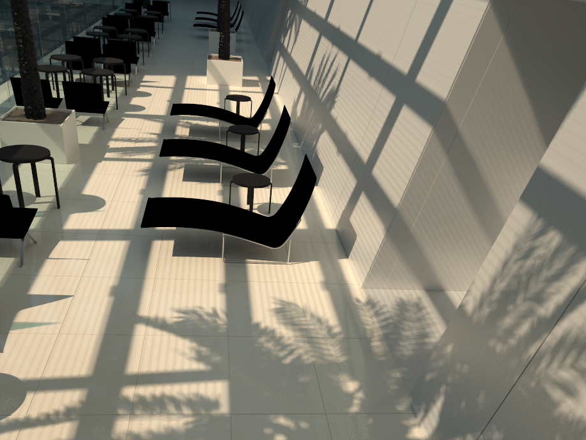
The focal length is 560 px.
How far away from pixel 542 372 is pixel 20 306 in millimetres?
4915

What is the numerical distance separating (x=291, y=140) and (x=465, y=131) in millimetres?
6476

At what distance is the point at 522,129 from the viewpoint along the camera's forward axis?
6149 mm

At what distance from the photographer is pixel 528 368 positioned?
3.58m

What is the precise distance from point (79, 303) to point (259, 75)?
13923 millimetres

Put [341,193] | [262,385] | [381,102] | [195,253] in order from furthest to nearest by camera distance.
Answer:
[341,193] → [381,102] → [195,253] → [262,385]

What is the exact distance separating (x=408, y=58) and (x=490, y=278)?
3.78m

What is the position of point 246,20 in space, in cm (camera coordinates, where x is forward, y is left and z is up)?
(3289, 254, 1074)

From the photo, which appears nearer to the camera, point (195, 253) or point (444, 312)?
point (444, 312)

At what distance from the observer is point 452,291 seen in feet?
22.6

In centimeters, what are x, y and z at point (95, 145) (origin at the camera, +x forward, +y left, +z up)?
(1068, 366, 135)

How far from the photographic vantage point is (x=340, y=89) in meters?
9.98

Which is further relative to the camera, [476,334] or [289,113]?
[289,113]

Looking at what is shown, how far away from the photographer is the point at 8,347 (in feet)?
16.5

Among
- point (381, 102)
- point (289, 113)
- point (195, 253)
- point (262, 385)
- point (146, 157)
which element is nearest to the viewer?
point (262, 385)

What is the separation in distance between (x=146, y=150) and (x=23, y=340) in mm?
6048

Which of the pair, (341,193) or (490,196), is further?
(341,193)

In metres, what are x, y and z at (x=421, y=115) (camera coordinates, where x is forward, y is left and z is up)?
(6.40, -1.40, 1.12)

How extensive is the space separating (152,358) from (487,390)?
298cm

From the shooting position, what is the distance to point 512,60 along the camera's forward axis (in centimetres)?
585

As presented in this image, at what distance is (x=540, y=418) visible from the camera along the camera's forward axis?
3331mm

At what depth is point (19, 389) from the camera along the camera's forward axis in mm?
4532

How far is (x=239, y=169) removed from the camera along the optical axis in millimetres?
10239
